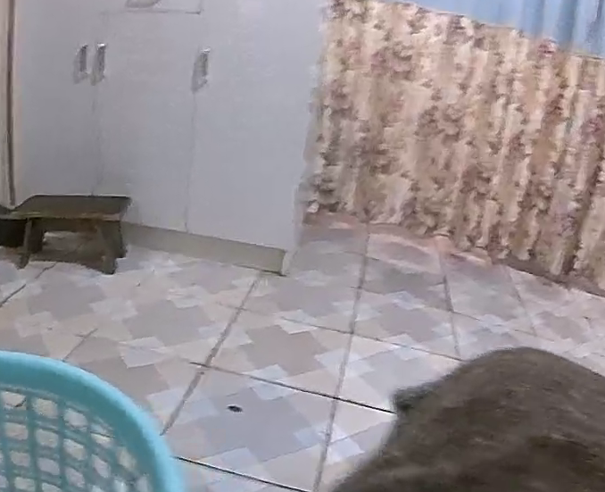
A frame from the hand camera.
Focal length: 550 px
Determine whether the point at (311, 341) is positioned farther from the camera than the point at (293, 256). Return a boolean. false
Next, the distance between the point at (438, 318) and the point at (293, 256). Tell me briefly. approx 54 centimetres
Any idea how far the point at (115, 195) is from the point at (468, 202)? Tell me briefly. roughly 135 centimetres
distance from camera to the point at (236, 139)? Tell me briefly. It's 162 centimetres away.
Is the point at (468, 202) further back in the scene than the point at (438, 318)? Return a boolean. true
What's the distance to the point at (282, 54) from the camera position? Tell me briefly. Close to 151 centimetres.
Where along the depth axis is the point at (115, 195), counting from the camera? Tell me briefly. It's 172 centimetres away.
